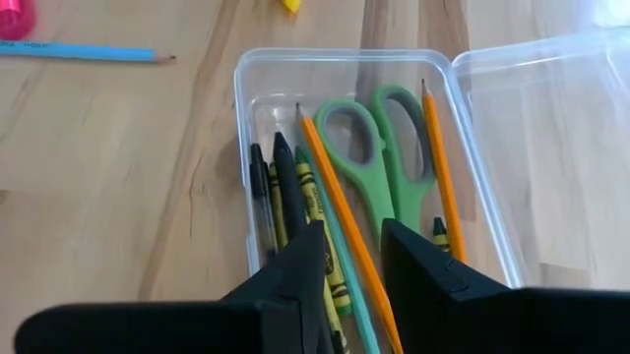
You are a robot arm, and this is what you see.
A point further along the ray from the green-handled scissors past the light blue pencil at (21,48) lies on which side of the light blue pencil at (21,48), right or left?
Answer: Left
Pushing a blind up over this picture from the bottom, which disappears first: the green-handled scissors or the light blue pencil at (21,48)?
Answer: The green-handled scissors
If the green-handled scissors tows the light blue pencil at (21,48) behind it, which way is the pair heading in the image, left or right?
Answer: Right
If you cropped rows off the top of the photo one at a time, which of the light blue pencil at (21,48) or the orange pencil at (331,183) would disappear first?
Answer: The light blue pencil
